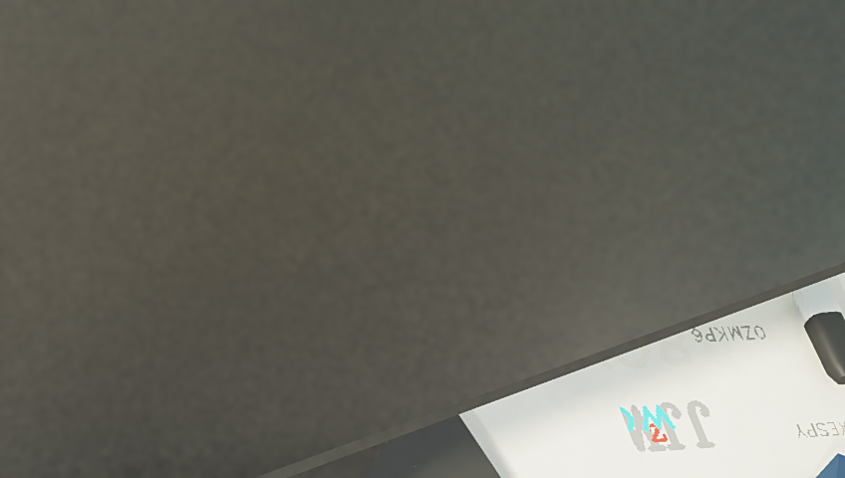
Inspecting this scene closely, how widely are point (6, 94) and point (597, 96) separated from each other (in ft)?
0.76

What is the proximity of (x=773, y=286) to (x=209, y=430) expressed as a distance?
286mm

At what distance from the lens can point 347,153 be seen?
0.71 m

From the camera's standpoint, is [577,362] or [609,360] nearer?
[577,362]

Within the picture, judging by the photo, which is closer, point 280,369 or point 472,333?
point 280,369

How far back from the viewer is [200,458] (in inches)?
32.63

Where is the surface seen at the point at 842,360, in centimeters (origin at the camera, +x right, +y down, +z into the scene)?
(18.0, 5.2, 114.3)

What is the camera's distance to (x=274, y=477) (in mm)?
881

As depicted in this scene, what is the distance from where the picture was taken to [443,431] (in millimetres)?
1038

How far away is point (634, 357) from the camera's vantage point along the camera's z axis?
43.89 inches

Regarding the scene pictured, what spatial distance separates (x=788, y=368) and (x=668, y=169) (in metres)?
0.32

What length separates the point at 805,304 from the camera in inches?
45.64

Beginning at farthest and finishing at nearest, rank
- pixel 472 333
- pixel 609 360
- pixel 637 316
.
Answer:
1. pixel 609 360
2. pixel 637 316
3. pixel 472 333

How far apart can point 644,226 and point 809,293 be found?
0.981 feet

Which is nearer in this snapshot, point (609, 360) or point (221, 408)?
point (221, 408)

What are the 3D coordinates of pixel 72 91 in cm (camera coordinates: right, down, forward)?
(-7.9, -3.3, 59.9)

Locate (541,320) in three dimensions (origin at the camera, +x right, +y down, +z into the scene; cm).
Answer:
(4.0, 2.7, 90.0)

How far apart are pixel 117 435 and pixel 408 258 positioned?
0.329 feet

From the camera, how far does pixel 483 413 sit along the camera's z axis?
1.06 metres

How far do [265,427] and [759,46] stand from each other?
0.20 m

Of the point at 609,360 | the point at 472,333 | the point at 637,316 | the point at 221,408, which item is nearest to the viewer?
the point at 221,408

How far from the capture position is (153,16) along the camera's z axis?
593 mm

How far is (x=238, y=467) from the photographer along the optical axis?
2.801ft
